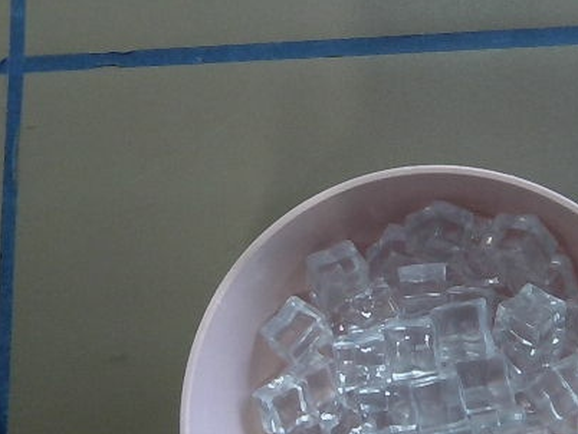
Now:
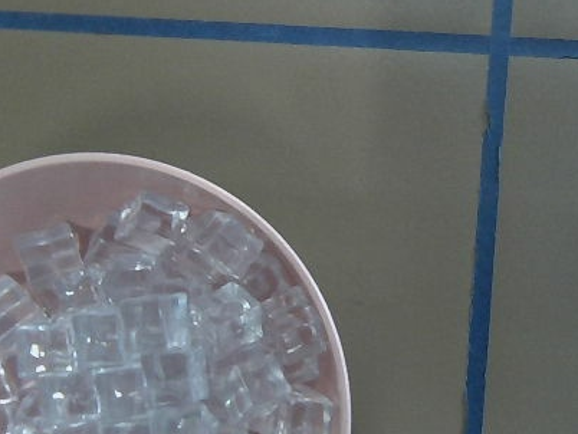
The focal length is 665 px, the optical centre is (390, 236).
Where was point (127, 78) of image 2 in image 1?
[363, 97]
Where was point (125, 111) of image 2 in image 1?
[365, 129]
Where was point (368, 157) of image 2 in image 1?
out of view
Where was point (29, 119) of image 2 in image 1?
[271, 147]
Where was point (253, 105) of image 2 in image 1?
[492, 111]
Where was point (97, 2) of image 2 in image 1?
[325, 26]
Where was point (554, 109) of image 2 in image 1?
out of view
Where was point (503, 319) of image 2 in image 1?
out of view
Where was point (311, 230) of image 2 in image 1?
hidden
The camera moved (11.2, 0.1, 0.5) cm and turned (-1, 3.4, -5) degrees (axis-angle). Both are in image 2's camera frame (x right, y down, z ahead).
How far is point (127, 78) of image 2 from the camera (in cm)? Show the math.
Match in image 1: (363, 97)
Lens distortion: small
Corrected for the turn = (363, 97) rotated by (1, -3.4, 5) degrees = (336, 81)
Parallax in x = 336 - 127 = 209 px
Pixels from centre = 336 - 390 = -54 px
Depth = (focal length × move right - pixels from centre × move ahead) / parallax = (665 × 11.2 - (-54) × 0.5) / 209 = (7448 - (-27)) / 209 = 7475 / 209 = 35.8 cm
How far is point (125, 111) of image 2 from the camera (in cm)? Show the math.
Match in image 1: (365, 129)
Lens distortion: small
Corrected for the turn = (365, 129) rotated by (1, -3.4, 5) degrees = (335, 113)
Parallax in x = 335 - 125 = 210 px
Pixels from centre = 335 - 390 = -55 px
Depth = (focal length × move right - pixels from centre × move ahead) / parallax = (665 × 11.2 - (-55) × 0.5) / 210 = (7448 - (-27.5)) / 210 = 7475.5 / 210 = 35.6 cm
